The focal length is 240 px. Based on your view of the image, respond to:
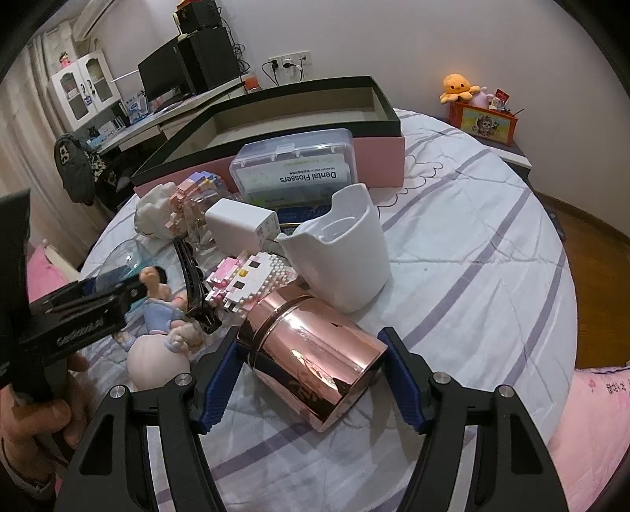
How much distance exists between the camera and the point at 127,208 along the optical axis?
0.283 m

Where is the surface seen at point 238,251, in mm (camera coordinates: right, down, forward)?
(-49, -13, 160)

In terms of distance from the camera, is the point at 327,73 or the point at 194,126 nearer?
the point at 194,126

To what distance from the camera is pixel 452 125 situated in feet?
2.896

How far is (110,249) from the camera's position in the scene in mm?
227

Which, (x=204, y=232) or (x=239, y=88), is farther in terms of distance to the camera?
(x=239, y=88)

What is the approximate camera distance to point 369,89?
288mm

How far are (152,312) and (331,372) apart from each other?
0.114 m

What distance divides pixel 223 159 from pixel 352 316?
0.163m

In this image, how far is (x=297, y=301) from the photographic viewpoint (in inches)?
4.10

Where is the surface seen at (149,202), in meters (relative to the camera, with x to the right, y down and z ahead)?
(-0.142, -0.060, 0.175)

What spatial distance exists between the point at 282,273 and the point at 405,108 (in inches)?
52.78

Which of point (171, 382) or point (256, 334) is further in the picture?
point (256, 334)

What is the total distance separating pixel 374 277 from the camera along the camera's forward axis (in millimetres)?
122

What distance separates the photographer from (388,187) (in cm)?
18.8

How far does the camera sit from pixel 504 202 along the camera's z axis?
0.508ft

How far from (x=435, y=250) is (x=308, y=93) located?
32.5cm

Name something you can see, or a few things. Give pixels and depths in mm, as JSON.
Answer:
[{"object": "white cup", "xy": [342, 260], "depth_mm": 109}, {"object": "shiny rose-gold can", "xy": [315, 350], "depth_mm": 87}]
